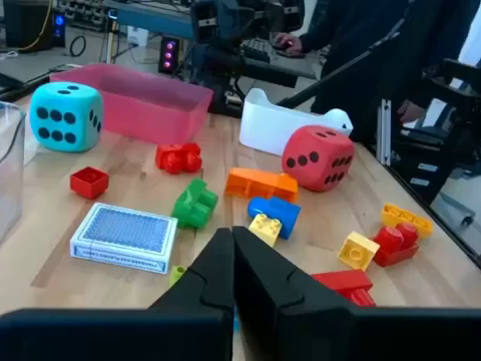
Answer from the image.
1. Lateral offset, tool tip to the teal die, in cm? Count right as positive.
-19.2
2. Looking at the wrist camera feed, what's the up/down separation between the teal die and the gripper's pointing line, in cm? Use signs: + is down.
-0.7
